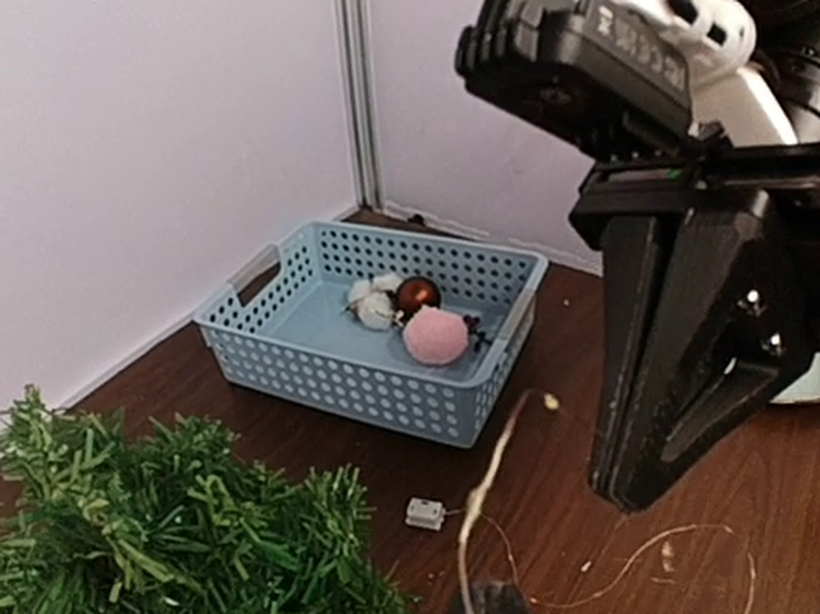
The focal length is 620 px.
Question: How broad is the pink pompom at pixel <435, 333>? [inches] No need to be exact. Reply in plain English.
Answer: Approximately 2 inches.

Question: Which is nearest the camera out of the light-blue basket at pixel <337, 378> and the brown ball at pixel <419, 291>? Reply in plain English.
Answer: Should be the light-blue basket.

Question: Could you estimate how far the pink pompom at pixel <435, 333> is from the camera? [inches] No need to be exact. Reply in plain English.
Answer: That's 23 inches.

